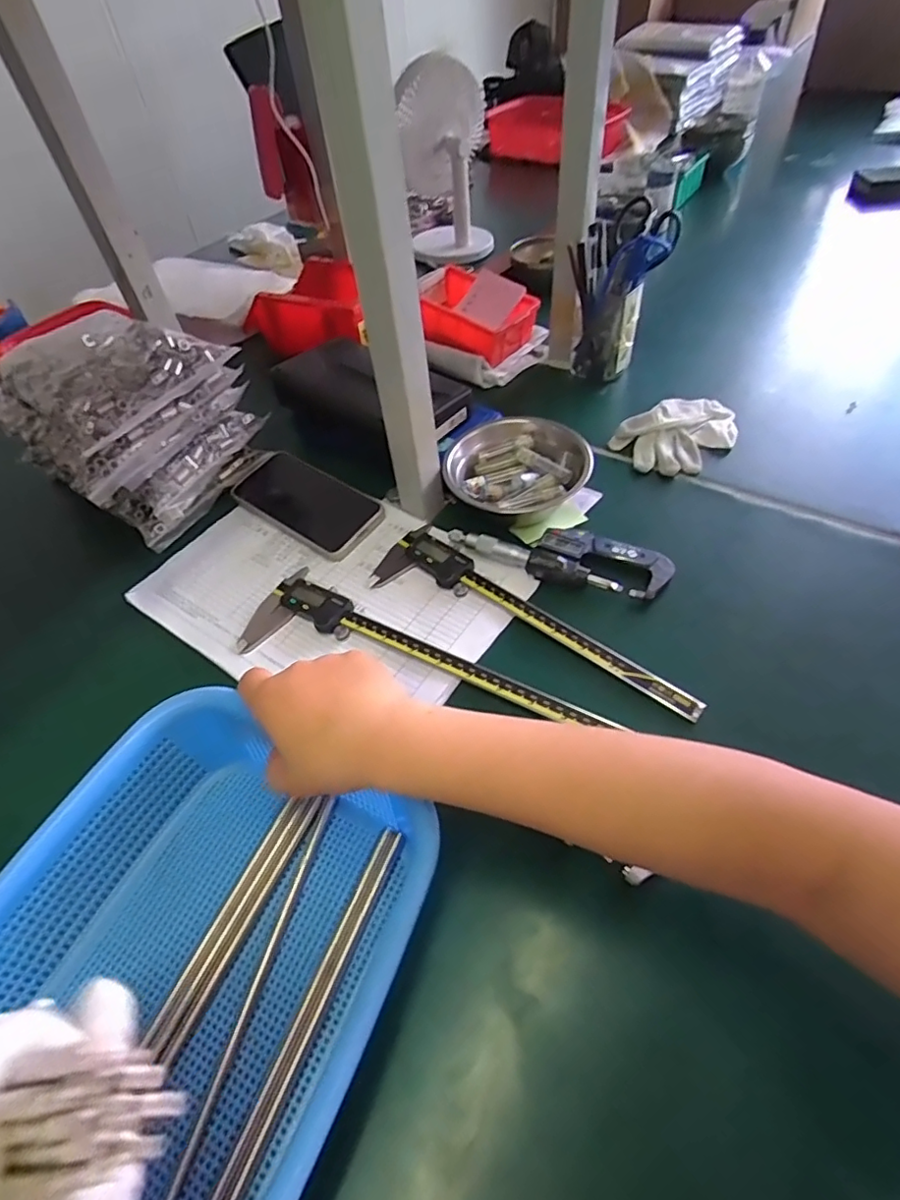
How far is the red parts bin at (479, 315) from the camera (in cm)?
71.6
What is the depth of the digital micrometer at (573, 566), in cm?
49.8
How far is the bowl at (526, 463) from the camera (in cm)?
53.3
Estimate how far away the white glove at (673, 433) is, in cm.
58.5
